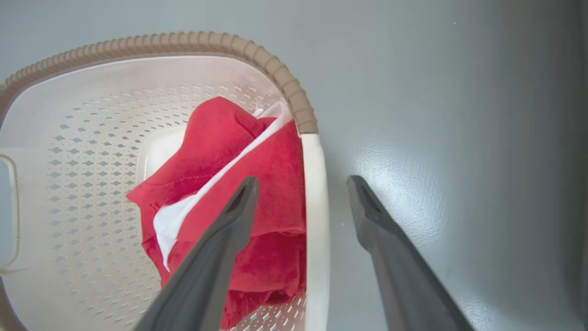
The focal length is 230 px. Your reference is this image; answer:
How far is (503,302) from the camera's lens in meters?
0.203

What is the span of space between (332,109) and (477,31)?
6.19 inches

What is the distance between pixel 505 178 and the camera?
0.668ft

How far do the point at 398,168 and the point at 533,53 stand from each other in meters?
0.165

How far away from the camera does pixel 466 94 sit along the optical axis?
212mm

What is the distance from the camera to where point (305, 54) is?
0.810ft

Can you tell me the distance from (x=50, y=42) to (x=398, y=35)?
52.0 centimetres

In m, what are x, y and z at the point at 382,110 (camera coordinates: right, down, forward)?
(0.091, -0.056, 0.229)

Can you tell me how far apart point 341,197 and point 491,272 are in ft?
0.512

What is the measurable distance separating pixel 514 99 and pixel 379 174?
0.465 ft

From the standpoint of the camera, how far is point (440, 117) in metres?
0.217

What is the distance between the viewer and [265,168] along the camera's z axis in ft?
0.431

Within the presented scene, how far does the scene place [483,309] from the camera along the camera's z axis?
20.7 centimetres

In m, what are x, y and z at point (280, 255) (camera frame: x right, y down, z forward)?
(-0.009, 0.061, 0.153)

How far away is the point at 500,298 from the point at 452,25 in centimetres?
26.7

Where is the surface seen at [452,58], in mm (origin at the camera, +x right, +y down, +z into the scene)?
(156, -105, 215)

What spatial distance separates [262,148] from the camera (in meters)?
0.131

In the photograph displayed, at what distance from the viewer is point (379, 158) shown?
0.229 metres
